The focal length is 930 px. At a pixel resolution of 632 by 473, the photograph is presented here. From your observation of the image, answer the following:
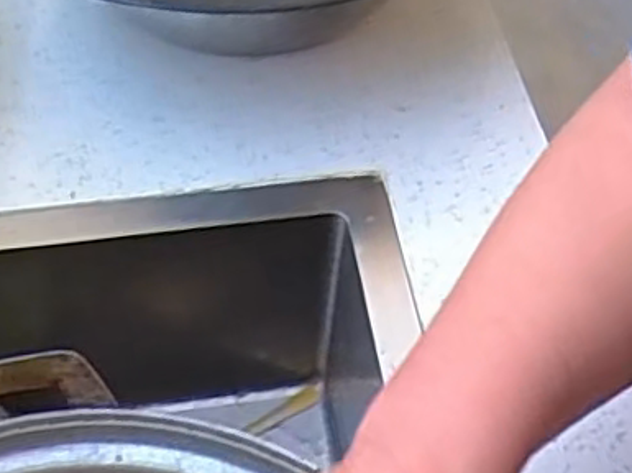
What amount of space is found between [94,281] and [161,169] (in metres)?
0.134

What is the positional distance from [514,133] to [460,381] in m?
0.276

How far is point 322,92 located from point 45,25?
20.2cm

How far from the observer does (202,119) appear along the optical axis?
57.3cm

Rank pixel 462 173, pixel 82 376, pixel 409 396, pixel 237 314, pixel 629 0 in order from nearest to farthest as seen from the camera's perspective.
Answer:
1. pixel 409 396
2. pixel 82 376
3. pixel 462 173
4. pixel 237 314
5. pixel 629 0

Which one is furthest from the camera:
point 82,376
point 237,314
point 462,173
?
point 237,314

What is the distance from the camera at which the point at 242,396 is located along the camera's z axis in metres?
0.662

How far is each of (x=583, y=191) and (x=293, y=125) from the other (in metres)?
0.259

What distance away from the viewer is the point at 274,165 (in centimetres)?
55.7

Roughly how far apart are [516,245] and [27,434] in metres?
0.234

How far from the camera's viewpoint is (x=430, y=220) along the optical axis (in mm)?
531

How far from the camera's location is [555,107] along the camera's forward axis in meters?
1.858

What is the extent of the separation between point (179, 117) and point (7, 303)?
0.177 meters

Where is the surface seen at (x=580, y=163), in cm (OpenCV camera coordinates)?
(9.7, -2.8, 35.3)

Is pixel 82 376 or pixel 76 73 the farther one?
pixel 76 73

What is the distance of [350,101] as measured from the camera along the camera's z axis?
0.584 metres

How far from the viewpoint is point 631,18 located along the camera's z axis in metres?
1.958

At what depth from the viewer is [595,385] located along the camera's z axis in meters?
0.342

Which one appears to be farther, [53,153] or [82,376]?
[53,153]

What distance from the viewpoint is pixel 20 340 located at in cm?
65.3

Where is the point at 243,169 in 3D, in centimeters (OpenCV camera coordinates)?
(-4.3, -4.0, 55.4)

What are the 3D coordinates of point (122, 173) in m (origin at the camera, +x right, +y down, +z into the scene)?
(-0.116, -0.038, 0.550)

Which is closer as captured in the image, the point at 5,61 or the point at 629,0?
the point at 5,61
